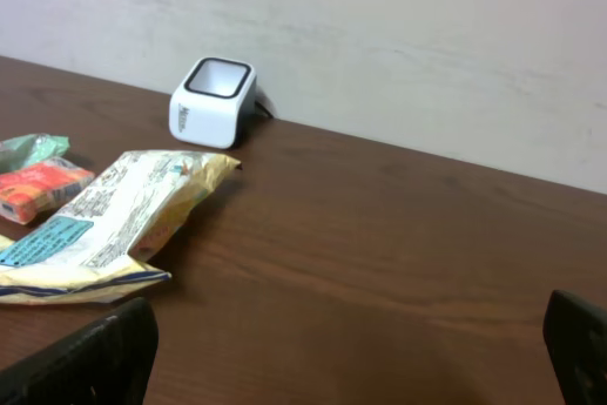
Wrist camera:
**fingertips to the small white scanner, forward component along the tool axis only?**
around 41.6 centimetres

**The packet near (74, 263) is how far from the camera?**
around 24.5 centimetres

**Where does the packet near (74, 263) sit laterally compared with the fingertips?**
17.6 centimetres to the left

